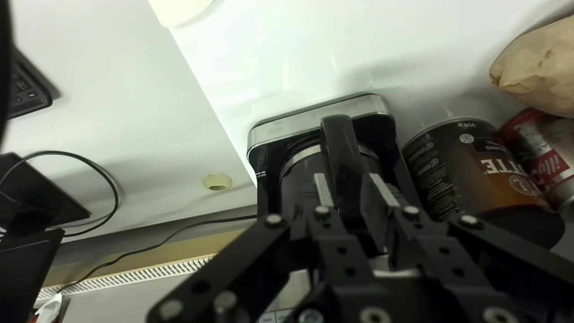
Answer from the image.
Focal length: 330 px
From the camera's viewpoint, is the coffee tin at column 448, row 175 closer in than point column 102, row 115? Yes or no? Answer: Yes.
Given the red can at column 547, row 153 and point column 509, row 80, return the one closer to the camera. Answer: Point column 509, row 80, by the look of it.
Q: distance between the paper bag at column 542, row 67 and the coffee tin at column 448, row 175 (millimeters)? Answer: 165 millimeters or so.
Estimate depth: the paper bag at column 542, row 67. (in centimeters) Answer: It's about 32.7 centimeters away.
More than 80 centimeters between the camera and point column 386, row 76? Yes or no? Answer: No.
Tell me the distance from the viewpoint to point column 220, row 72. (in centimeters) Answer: About 41.9 centimeters from the camera.
